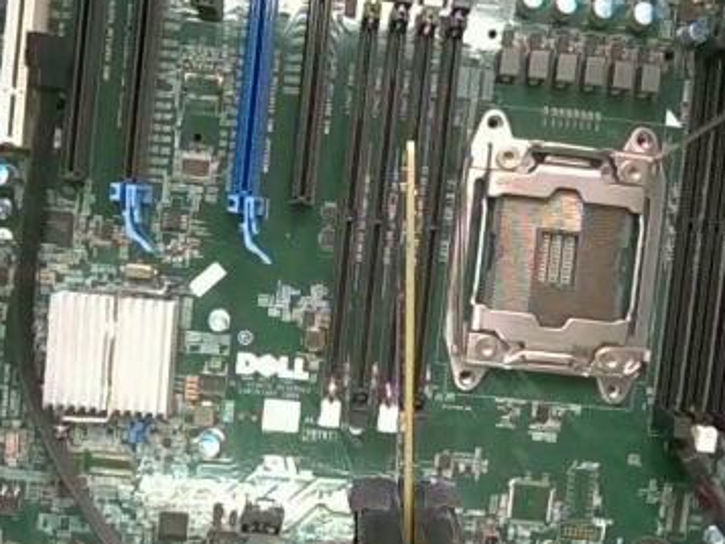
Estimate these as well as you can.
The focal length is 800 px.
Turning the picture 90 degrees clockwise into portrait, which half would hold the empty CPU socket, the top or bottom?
bottom
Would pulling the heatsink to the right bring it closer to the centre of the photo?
yes
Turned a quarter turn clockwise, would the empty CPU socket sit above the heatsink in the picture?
no
